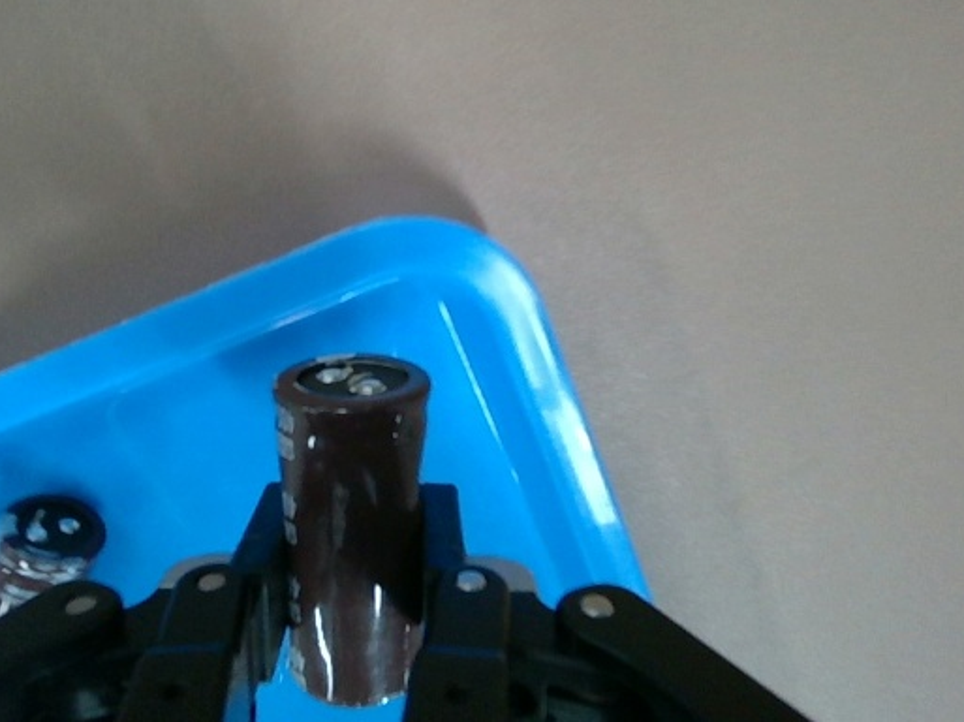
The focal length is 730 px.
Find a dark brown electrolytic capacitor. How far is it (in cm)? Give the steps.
Position in the image: (346, 544)
Endpoints: (284, 530), (421, 530)
Apparent size = 421 - 284 = 137 px
Actual size ~ 2.6 cm
Depth = focal length * actual size / apparent size = 730 * 2.6 / 137 = 13.9 cm
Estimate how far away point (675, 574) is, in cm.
24.6
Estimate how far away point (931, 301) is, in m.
0.223
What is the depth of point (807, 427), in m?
0.233
